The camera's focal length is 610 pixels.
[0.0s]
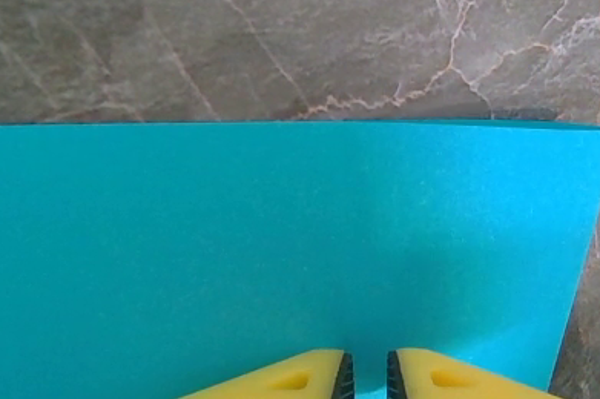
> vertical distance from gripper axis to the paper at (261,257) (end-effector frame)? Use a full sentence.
Aligning the fingers with the paper at (261,257), as seen in the wrist camera, takes a vertical move of 2.5 centimeters up.
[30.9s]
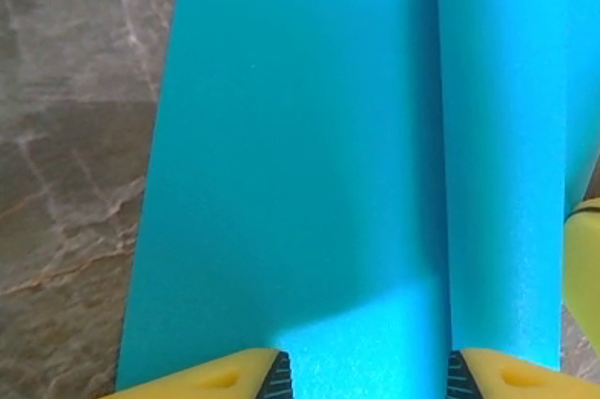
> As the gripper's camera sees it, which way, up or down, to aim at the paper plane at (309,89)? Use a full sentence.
To point right at the paper plane at (309,89), the image-frame shift for the gripper is up.
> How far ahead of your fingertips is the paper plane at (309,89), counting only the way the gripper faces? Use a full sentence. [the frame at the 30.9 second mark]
Only counting the approach direction, the paper plane at (309,89) is forward of the fingertip plane by 0.9 centimeters.
